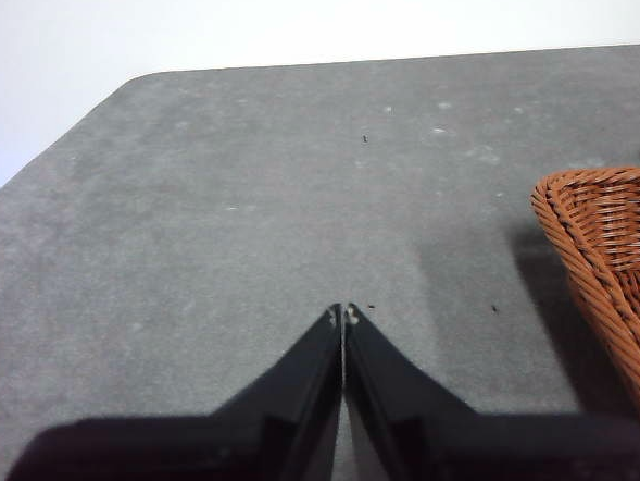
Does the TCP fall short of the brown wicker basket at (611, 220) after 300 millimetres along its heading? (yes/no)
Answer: No
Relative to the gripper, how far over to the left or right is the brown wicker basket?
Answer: Right: 162 millimetres
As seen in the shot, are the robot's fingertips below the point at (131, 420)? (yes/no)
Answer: No
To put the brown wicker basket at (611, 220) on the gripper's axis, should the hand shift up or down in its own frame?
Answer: Down
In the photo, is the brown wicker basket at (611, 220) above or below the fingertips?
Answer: Above
